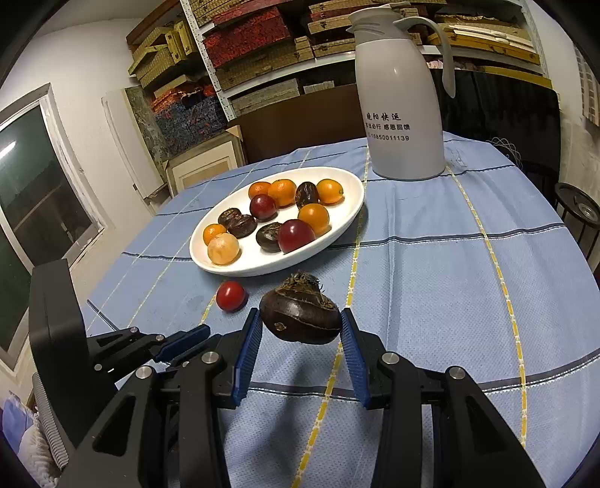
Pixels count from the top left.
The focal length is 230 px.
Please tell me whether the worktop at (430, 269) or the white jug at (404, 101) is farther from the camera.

white jug

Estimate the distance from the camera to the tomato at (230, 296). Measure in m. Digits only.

0.224

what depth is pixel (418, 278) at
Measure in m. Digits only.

0.196

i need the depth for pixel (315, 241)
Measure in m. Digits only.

0.220

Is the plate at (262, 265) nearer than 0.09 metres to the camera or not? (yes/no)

no

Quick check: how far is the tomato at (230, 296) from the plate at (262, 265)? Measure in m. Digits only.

0.048

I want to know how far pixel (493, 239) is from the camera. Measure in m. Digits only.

0.190

